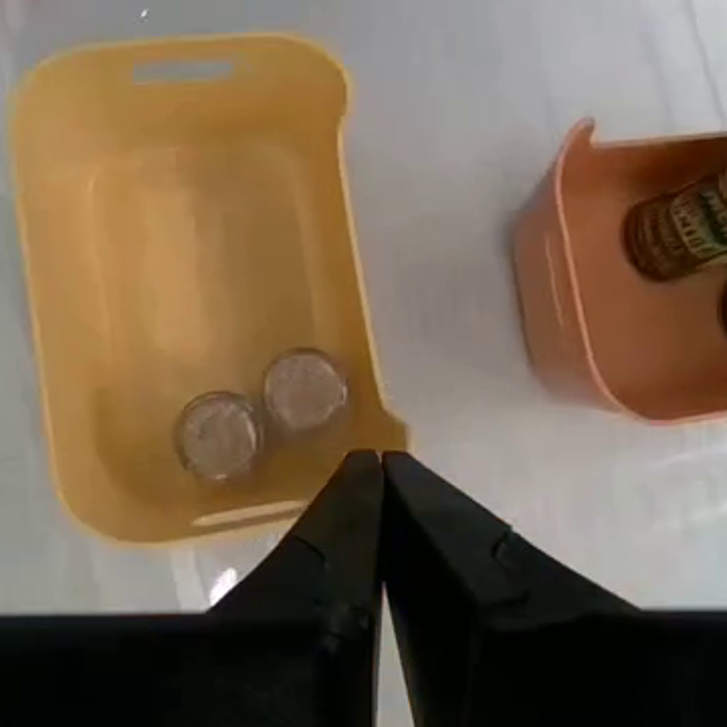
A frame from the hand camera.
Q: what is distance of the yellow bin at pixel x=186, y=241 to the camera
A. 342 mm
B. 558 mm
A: A.
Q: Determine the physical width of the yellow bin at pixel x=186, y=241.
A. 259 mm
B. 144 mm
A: B.
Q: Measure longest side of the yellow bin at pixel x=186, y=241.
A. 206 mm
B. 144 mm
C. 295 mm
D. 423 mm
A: A.
